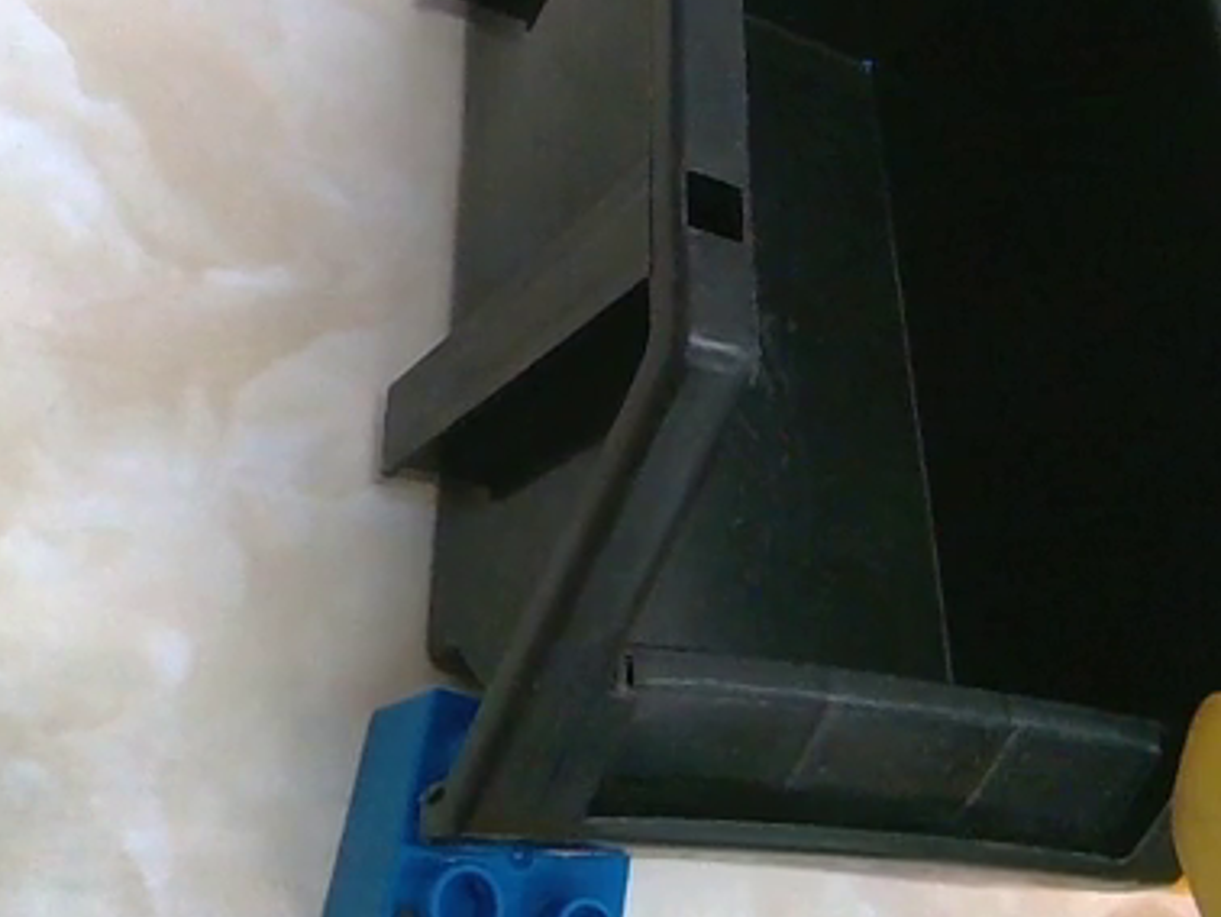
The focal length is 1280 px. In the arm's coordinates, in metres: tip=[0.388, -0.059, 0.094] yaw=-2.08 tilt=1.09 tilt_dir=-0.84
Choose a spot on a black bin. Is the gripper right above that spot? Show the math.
Black bin: pixel (912, 150)
Going straight down, the gripper lands at: (200, 860)
Error right in the picture: about 0.127 m
Error up in the picture: about 0.143 m
Picture right, in the arm's axes = (cos(yaw), sin(yaw)) = (cos(-2.08), sin(-2.08)) = (-0.487, -0.873)
Picture up, in the arm's axes = (-sin(yaw), cos(yaw)) = (0.873, -0.487)
Move = error right * picture right + error up * picture up = 0.127 * (-0.487, -0.873) + 0.143 * (0.873, -0.487) = (0.063, -0.181) m
New position = tip + move = (0.388, -0.059) + (0.063, -0.181) = (0.451, -0.240) m
Distance to move = sqrt(0.063^2 + (-0.181)^2) = 0.192 m
Lined up (within 0.02 m)? 0.192 >= 0.02, so no
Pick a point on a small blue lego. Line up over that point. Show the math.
Small blue lego: pixel (476, 915)
Going straight down, the gripper lands at: (200, 860)
Error right in the picture: about 0.027 m
Error up in the picture: about -0.005 m
Picture right, in the arm's axes = (cos(yaw), sin(yaw)) = (cos(-2.08), sin(-2.08)) = (-0.487, -0.873)
Picture up, in the arm's axes = (-sin(yaw), cos(yaw)) = (0.873, -0.487)
Move = error right * picture right + error up * picture up = 0.027 * (-0.487, -0.873) + (-0.005) * (0.873, -0.487) = (-0.018, -0.021) m
New position = tip + move = (0.388, -0.059) + (-0.018, -0.021) = (0.370, -0.080) m
Distance to move = sqrt((-0.018)^2 + (-0.021)^2) = 0.028 m
Lined up before the move (within 0.02 m)? 0.028 >= 0.02, so no
